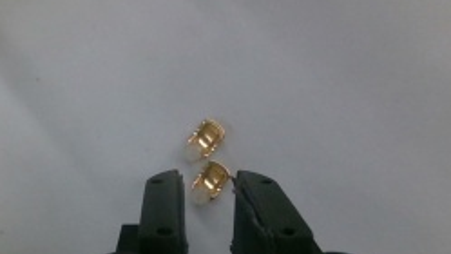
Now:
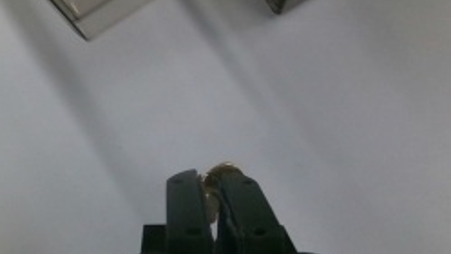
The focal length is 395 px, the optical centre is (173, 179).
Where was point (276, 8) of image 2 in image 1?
out of view
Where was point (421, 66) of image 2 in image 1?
out of view
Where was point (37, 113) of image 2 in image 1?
out of view
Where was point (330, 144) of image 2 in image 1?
[303, 29]
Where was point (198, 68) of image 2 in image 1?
out of view
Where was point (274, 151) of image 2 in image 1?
[234, 49]
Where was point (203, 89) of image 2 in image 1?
out of view
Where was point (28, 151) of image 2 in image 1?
out of view
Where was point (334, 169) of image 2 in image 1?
[312, 59]
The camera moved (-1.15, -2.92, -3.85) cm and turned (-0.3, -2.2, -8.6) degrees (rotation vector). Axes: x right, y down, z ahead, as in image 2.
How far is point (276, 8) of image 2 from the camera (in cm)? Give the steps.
Same point in image 1: out of view, so can't triangulate
Estimated depth: about 17.3 cm
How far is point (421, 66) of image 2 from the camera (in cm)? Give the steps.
Same point in image 1: out of view, so can't triangulate
Estimated depth: about 16.9 cm
